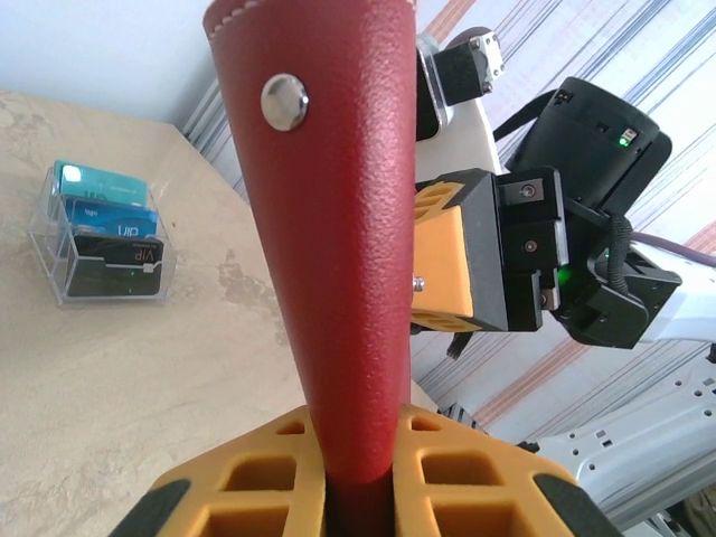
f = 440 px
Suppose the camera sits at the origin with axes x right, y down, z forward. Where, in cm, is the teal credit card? -26.3, -8.2, 40.9
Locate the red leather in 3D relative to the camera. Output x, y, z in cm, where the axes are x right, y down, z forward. -0.3, -1.0, 5.3
